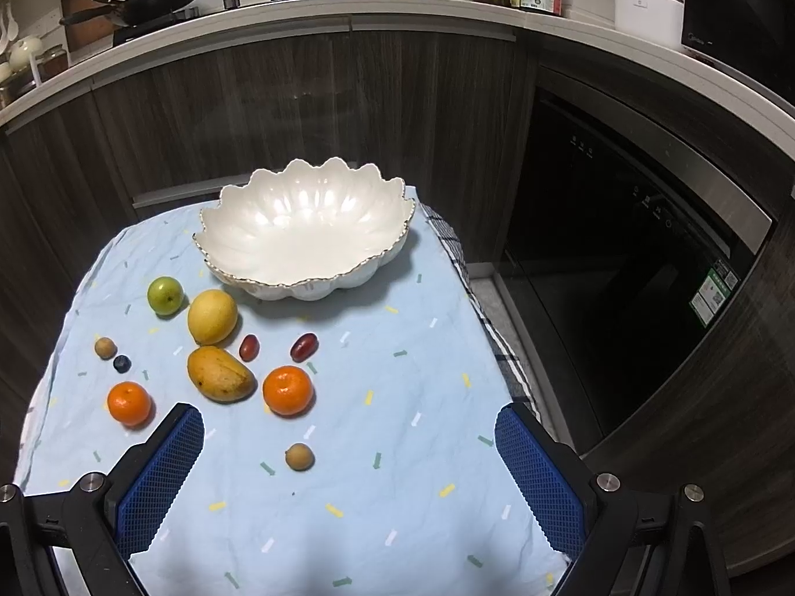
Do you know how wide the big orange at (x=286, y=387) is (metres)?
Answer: About 0.04 meters, judging by the image.
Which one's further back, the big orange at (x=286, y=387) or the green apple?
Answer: The green apple, by depth.
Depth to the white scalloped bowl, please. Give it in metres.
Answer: 0.51 meters or so.
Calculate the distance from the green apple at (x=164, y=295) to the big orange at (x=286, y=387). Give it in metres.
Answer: Estimated: 0.21 meters.
